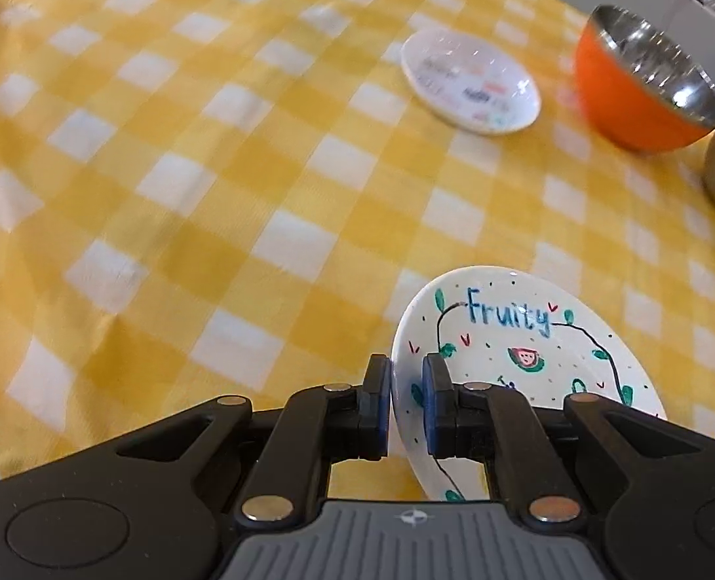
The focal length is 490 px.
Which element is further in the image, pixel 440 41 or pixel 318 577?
pixel 440 41

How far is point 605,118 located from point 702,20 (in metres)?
1.500

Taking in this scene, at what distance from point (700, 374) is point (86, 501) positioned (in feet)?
0.997

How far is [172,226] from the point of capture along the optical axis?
0.654 feet

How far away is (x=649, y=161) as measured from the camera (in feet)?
1.058

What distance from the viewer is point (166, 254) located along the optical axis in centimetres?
19.4

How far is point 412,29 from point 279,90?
12.9 cm

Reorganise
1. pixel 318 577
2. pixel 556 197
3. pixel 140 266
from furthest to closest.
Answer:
pixel 556 197 > pixel 140 266 > pixel 318 577

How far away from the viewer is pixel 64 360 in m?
0.161

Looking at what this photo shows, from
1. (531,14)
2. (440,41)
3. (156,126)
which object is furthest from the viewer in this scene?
(531,14)

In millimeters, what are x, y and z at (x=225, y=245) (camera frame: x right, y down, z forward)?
(-56, -18, 203)

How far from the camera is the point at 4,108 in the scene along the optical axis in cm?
20.0

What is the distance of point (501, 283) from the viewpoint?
0.197 metres

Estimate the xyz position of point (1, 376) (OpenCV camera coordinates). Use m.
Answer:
(-0.138, 0.036, 0.151)

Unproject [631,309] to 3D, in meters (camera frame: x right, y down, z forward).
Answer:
(0.154, 0.014, 0.247)

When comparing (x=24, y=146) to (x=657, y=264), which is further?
(x=657, y=264)

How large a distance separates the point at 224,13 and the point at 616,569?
0.331 metres

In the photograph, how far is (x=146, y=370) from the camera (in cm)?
17.0

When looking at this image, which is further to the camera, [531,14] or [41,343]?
[531,14]

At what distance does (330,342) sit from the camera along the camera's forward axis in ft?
0.642

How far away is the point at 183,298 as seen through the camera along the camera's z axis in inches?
7.39

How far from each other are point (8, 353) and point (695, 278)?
15.25 inches

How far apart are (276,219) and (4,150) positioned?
0.486 ft
